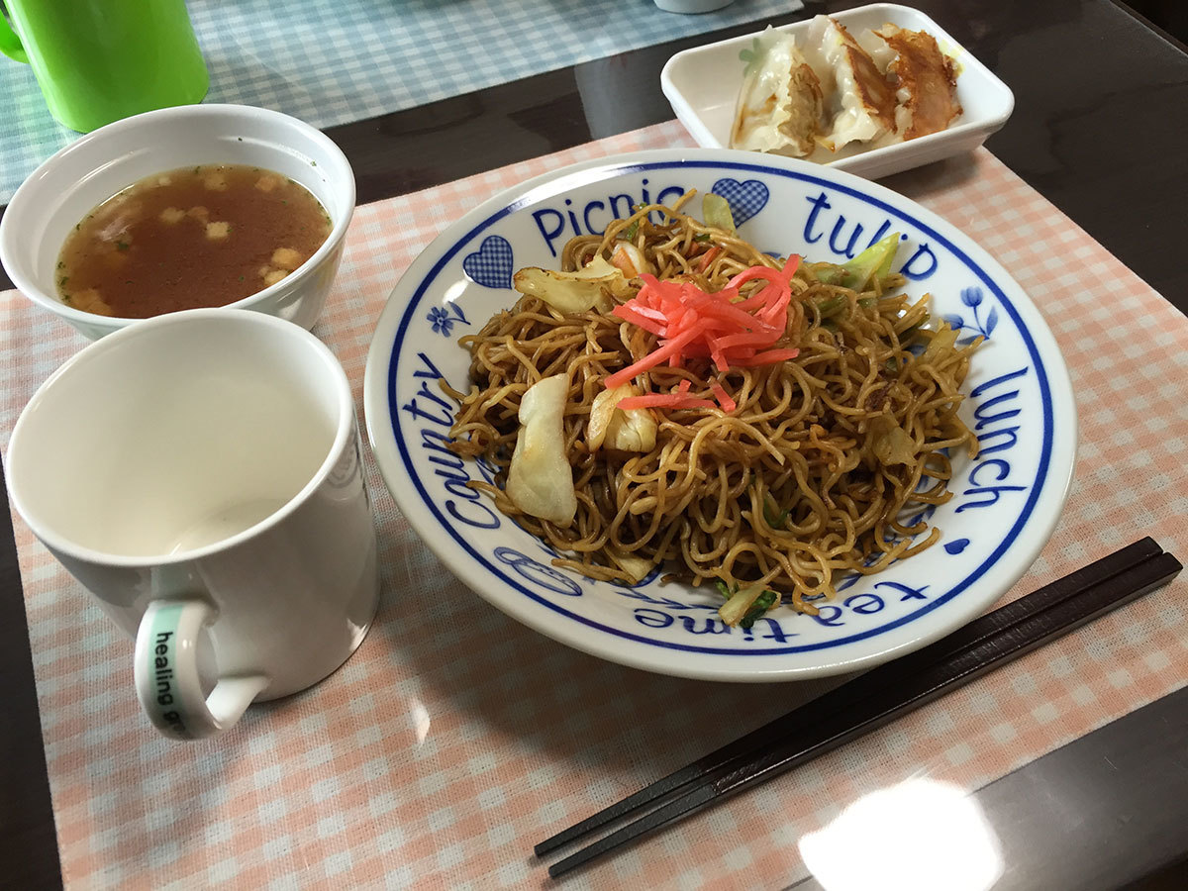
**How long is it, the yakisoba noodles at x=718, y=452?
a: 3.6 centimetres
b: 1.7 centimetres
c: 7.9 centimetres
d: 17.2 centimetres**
d

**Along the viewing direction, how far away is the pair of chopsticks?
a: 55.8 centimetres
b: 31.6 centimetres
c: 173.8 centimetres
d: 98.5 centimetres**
b

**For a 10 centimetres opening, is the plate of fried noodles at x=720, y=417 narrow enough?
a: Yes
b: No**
b

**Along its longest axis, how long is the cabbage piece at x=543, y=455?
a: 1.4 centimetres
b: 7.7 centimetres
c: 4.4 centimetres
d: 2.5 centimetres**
c

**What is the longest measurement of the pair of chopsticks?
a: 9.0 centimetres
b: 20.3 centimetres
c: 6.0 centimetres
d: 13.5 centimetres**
b

